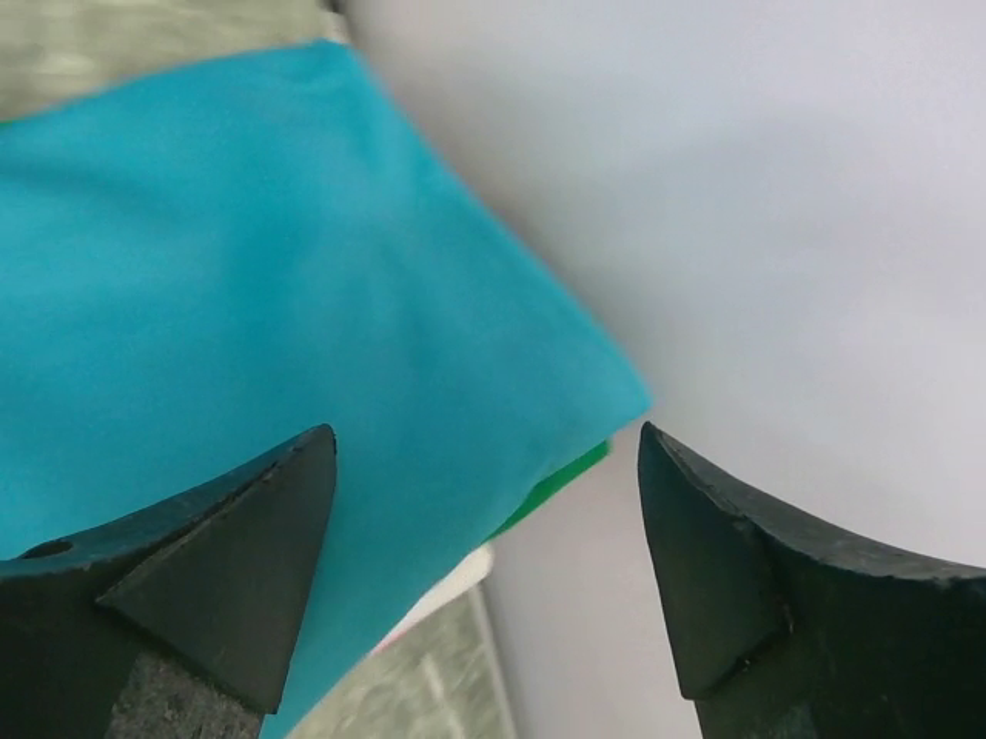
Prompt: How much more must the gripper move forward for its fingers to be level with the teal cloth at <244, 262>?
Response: The teal cloth at <244, 262>: 7.2 centimeters.

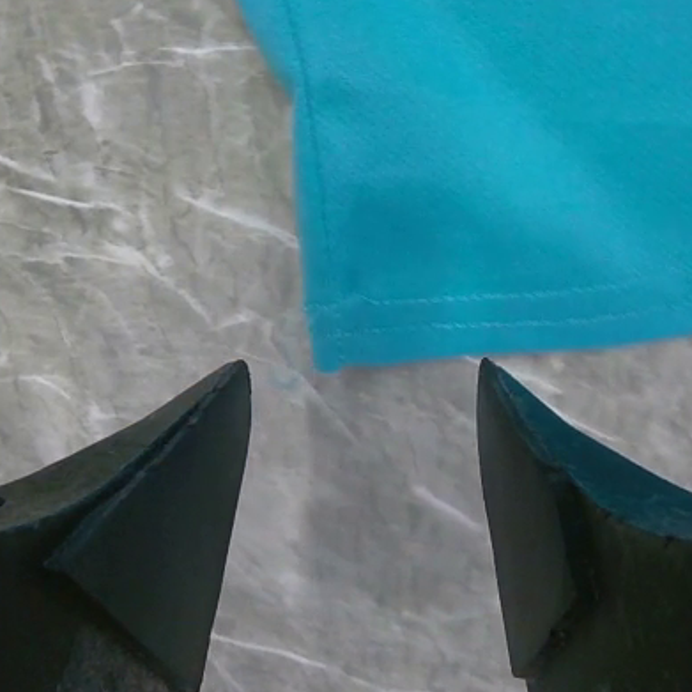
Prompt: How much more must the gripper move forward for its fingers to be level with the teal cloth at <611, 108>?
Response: The teal cloth at <611, 108>: 5.0 centimeters.

